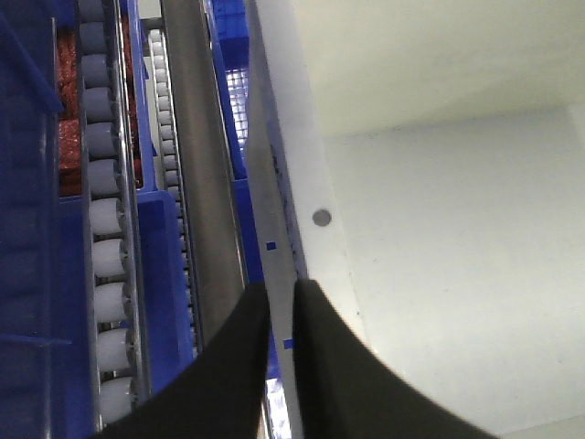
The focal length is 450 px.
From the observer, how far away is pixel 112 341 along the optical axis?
35.1 cm

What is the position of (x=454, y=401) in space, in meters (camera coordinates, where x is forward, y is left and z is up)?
(0.333, -0.127, -0.147)

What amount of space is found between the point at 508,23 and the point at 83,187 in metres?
0.350

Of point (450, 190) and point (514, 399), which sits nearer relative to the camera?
point (514, 399)

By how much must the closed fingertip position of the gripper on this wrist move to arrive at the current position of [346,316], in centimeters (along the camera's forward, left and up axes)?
(1.9, -2.0, -0.6)

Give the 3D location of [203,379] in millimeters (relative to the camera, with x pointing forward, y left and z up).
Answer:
(74, 13, -29)

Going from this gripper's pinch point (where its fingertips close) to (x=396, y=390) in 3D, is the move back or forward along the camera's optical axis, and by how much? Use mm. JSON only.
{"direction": "back", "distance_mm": 48}

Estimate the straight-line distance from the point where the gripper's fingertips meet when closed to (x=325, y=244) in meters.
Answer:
0.034

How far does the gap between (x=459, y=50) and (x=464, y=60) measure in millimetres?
16

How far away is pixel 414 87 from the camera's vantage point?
0.344 meters

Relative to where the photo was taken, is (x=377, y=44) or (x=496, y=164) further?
(x=496, y=164)

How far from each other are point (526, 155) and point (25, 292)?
16.46 inches

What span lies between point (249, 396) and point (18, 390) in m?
0.267

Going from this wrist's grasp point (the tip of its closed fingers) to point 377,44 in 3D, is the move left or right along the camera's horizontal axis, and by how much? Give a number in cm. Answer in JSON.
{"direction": "right", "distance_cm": 6.1}

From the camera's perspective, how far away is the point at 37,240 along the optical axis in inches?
13.24

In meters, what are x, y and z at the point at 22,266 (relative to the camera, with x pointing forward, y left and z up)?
(0.310, 0.176, -0.046)

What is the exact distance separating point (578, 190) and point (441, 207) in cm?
12.5

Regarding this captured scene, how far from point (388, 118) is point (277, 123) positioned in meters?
0.243

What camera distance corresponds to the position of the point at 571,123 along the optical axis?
421 millimetres

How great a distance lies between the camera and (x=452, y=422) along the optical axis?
64 millimetres

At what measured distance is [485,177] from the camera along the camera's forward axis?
39.8 centimetres

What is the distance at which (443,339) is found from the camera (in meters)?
0.348

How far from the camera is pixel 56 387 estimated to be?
32.1cm

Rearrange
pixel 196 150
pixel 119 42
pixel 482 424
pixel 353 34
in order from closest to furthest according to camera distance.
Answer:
pixel 353 34
pixel 482 424
pixel 196 150
pixel 119 42

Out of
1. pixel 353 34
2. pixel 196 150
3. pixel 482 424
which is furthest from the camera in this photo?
pixel 196 150

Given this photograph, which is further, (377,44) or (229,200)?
(229,200)

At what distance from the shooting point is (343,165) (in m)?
0.393
